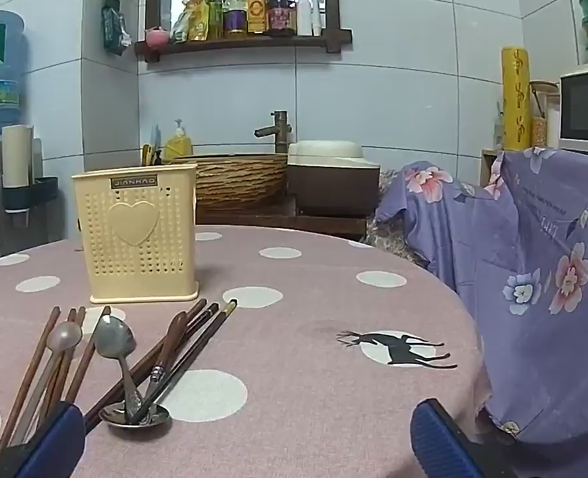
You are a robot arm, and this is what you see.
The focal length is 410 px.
Q1. What depth does the camera see the surface at x=227, y=31 at?
A1. 127.1 cm

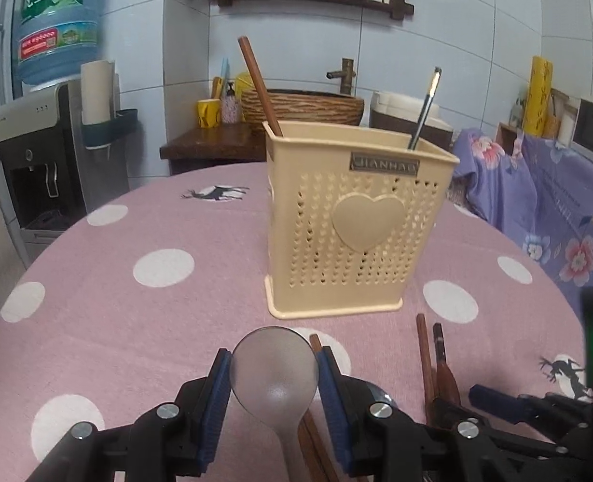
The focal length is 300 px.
Q2. What depth does the camera see the surface at x=241, y=228 at?
A2. 38.2 cm

